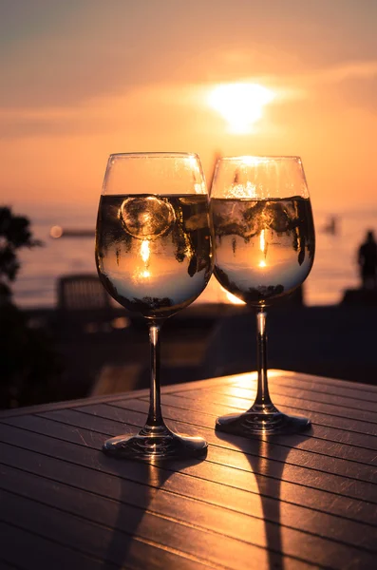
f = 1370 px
the wine glass @ (153, 267) real width = 2.9 inches
the wine glass base @ (155, 446) camera range = 36.4 inches
the wine glass @ (153, 267) maximum length = 8.1 inches
